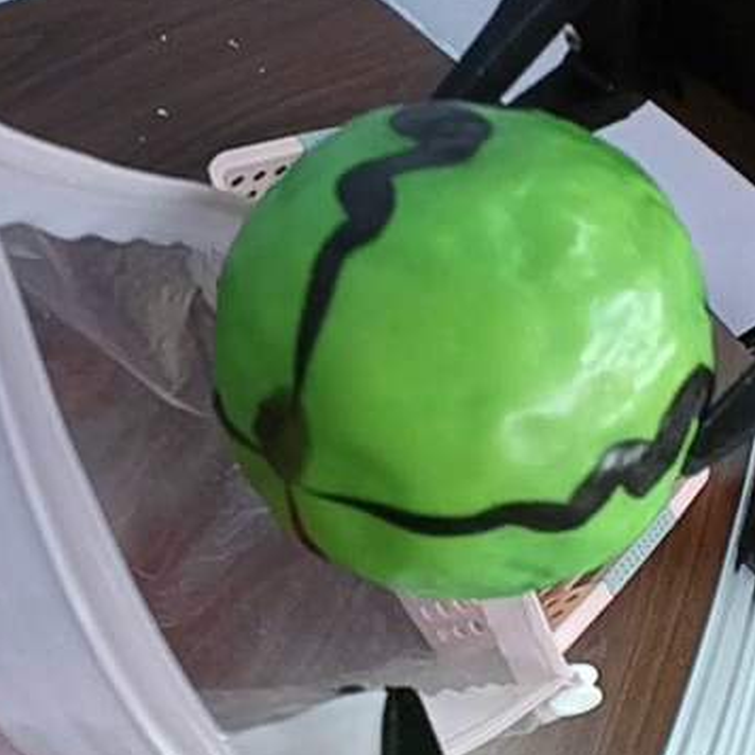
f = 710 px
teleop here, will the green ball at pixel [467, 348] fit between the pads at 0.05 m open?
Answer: no
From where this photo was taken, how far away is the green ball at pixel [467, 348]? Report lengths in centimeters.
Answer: 8.1 cm or so.
